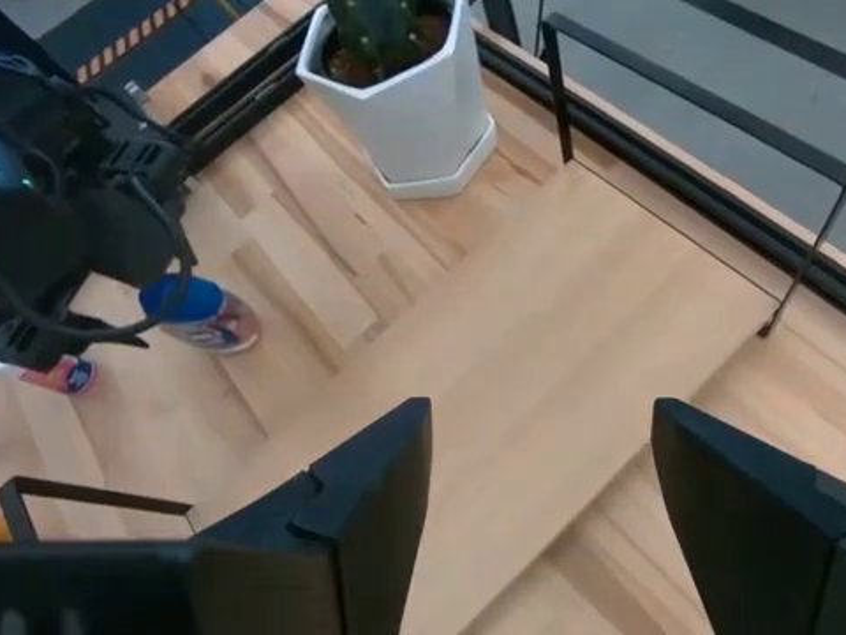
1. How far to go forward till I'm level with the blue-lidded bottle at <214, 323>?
34.3 centimetres
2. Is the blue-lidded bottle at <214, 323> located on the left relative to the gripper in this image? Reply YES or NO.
YES
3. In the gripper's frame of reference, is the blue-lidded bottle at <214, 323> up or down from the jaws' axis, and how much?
11.0 centimetres down
